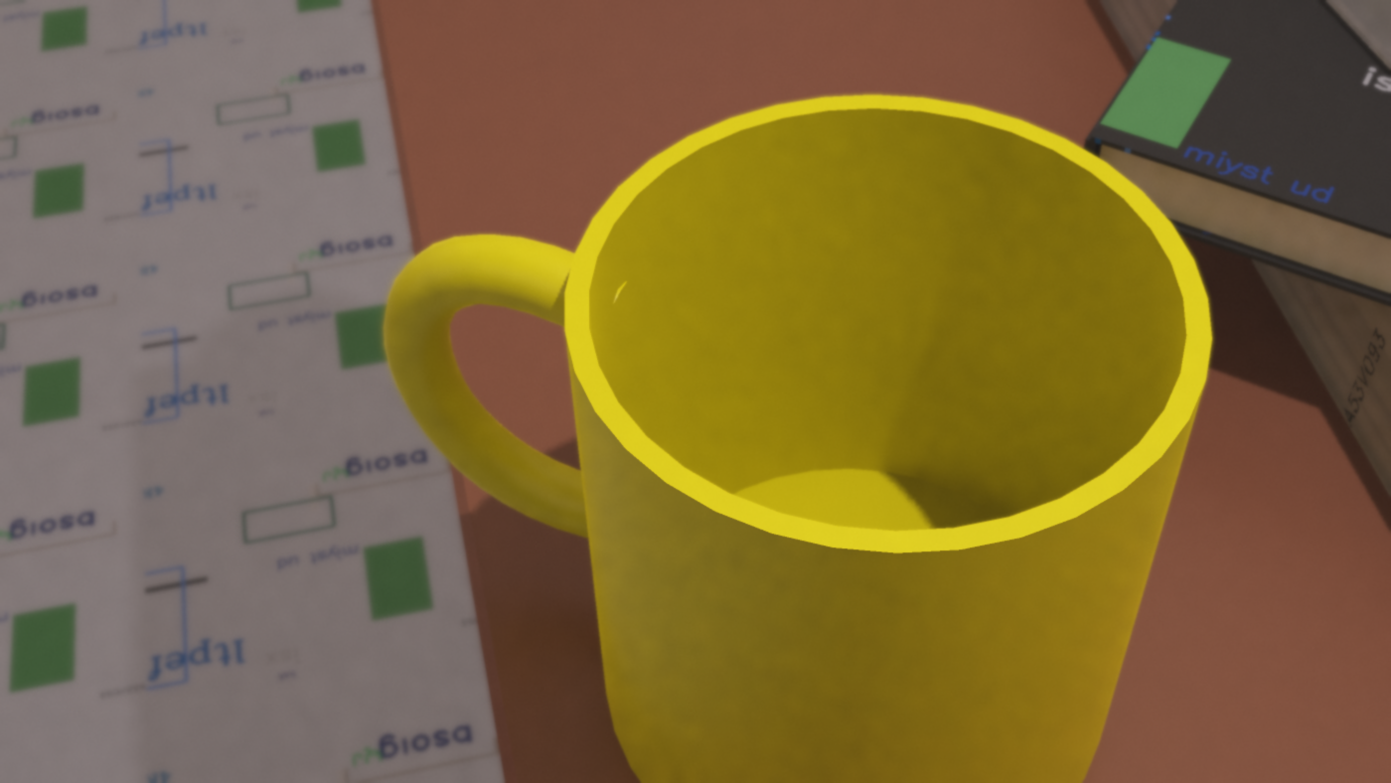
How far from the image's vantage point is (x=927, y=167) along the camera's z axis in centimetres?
24.3

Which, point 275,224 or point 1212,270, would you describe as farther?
point 275,224

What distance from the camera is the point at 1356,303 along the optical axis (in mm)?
295

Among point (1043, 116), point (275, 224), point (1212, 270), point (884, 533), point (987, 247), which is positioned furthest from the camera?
point (275, 224)

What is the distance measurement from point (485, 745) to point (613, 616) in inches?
41.40

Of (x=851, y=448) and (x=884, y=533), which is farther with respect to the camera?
(x=851, y=448)

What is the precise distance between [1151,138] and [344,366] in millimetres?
1280

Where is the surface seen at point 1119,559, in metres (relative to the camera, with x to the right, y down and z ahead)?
(0.051, 0.020, 0.204)

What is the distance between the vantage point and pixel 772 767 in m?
0.23

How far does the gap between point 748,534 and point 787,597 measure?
0.01 meters

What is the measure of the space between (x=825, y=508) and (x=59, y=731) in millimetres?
1119

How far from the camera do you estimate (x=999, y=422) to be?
0.27 metres

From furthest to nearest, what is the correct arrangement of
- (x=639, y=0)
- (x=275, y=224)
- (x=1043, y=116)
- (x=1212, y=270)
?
(x=275, y=224), (x=639, y=0), (x=1043, y=116), (x=1212, y=270)

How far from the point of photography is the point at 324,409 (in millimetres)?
1475

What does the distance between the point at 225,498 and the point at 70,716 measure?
22.1 centimetres

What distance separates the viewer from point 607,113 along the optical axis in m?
0.37

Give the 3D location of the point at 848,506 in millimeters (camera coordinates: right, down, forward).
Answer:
(26, 19, 289)

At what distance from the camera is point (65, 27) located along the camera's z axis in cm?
185.8

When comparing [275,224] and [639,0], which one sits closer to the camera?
[639,0]

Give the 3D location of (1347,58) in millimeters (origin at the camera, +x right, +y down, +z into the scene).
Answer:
(116, -59, 303)

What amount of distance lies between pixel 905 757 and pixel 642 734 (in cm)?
4.5

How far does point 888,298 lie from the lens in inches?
10.37

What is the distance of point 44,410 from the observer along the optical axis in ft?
4.86
